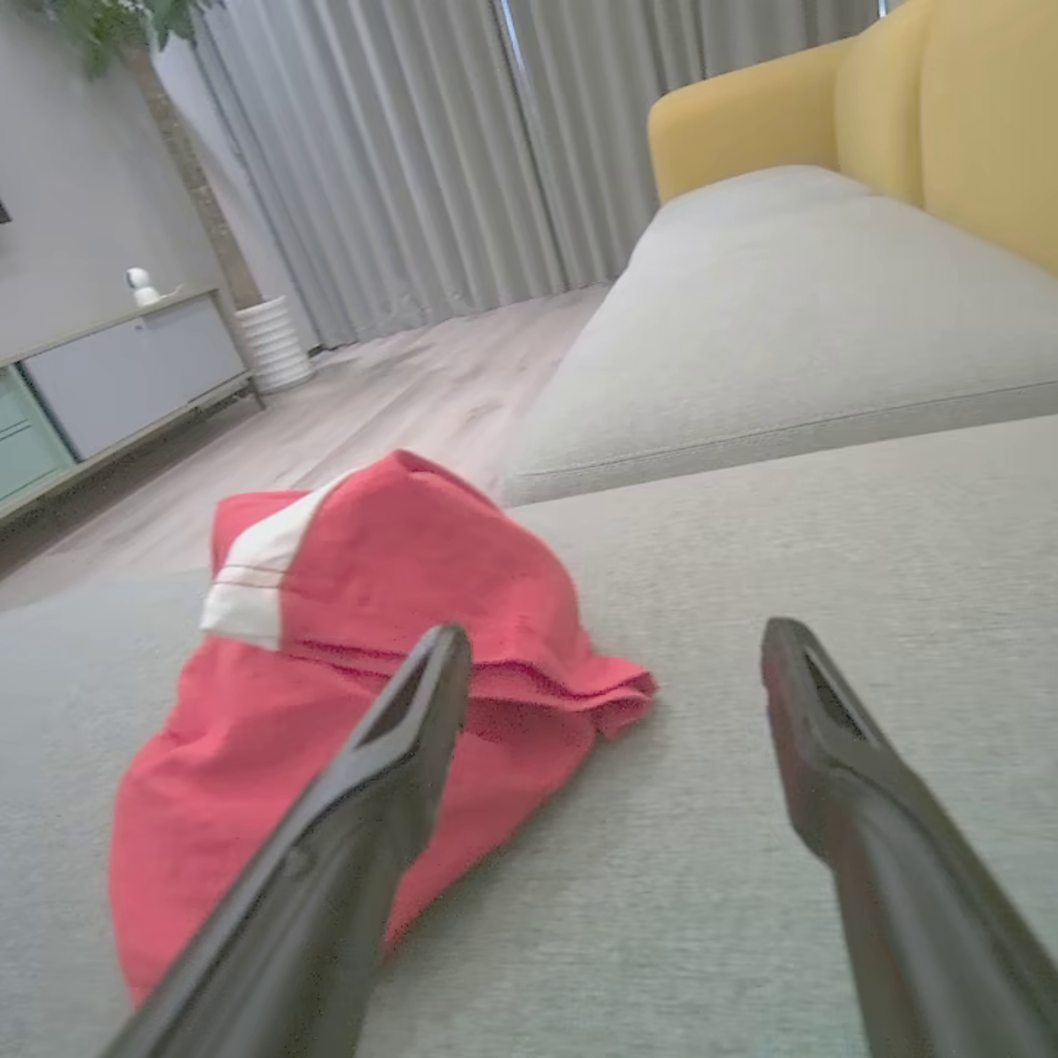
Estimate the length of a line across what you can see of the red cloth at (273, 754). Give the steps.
True span ≈ 15.0 cm
Opposite edges: (112, 902), (520, 528)
Span in the image = √((520 - 112)² + (902 - 528)²) = 553 px
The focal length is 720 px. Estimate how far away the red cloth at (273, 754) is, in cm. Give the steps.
Depth = focal length · true span / span in the image = 720 · 15.0 / 553 = 19.5 cm
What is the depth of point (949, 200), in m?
1.17
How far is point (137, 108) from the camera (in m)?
2.87
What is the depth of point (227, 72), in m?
3.30
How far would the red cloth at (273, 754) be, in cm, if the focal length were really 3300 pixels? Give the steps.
Depth = focal length · true span / span in the image = 3300 · 15.0 / 553 = 89.5 cm
